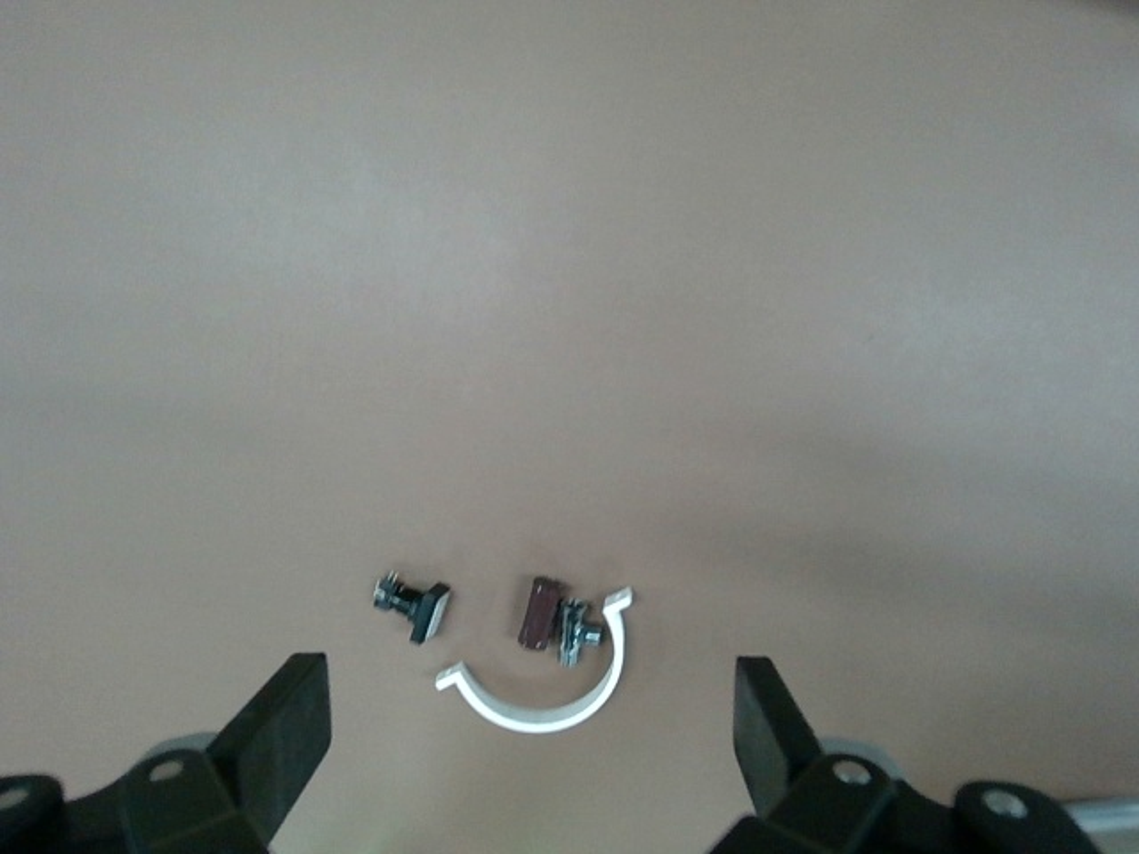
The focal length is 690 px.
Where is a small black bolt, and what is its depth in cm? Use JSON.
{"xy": [411, 602], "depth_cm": 62.4}
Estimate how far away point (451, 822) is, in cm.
67.5
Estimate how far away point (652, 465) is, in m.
0.612
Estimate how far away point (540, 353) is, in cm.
60.1
